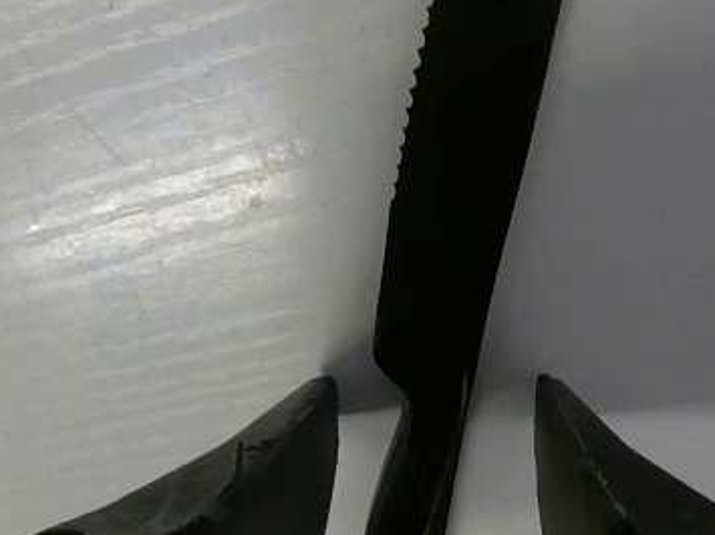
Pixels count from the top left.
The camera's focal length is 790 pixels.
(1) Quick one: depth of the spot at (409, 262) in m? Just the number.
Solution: 0.132
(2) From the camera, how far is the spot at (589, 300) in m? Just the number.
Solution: 0.133
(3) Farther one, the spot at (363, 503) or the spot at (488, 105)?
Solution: spot at (363, 503)
